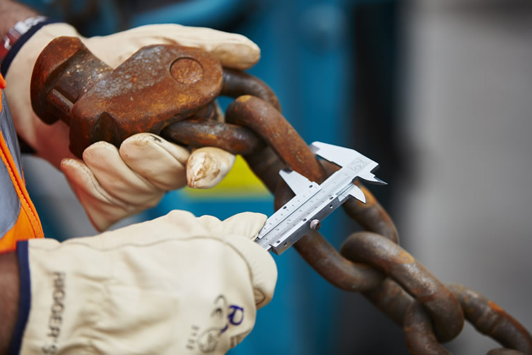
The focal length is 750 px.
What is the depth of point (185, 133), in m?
0.693
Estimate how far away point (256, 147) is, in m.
0.703
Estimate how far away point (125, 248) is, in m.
0.577
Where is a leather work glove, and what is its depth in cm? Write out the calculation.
Position in the image: (139, 153)
Edge pixels: (37, 151), (258, 59)
Apparent span = √((258 - 37)² + (151 - 59)²) = 239 px
Physical span ≈ 23.2 cm
Depth = focal length × physical span / apparent span = 750 × 23.2 / 239 = 72.8 cm
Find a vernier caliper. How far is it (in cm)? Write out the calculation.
Position in the image: (316, 196)
Edge pixels: (262, 246), (364, 156)
Apparent span = √((364 - 262)² + (246 - 156)²) = 136 px
Physical span ≈ 11.8 cm
Depth = focal length × physical span / apparent span = 750 × 11.8 / 136 = 65.1 cm
